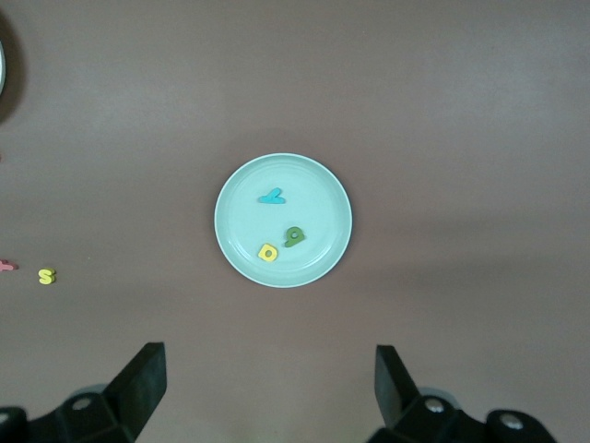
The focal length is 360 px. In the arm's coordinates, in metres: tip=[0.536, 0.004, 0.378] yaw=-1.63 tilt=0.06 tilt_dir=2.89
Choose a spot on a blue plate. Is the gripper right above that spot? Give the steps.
Blue plate: pixel (283, 214)
Going straight down, the gripper lands at: (290, 217)
Error right in the image ~ -0.010 m
Error up in the image ~ 0.005 m
Image right, in the arm's axes = (cos(yaw), sin(yaw)) = (cos(-1.63), sin(-1.63)) = (-0.059, -0.998)
Image up, in the arm's axes = (-sin(yaw), cos(yaw)) = (0.998, -0.059)
Move = error right * image right + error up * image up = -0.010 * (-0.059, -0.998) + 0.005 * (0.998, -0.059) = (0.006, 0.010) m
Goal = tip + move = (0.536, 0.004) + (0.006, 0.010) = (0.542, 0.014) m
Distance to move = sqrt(0.006**2 + 0.010**2) = 0.012 m
Lined up (within 0.02 m)? 0.012 < 0.02, so yes
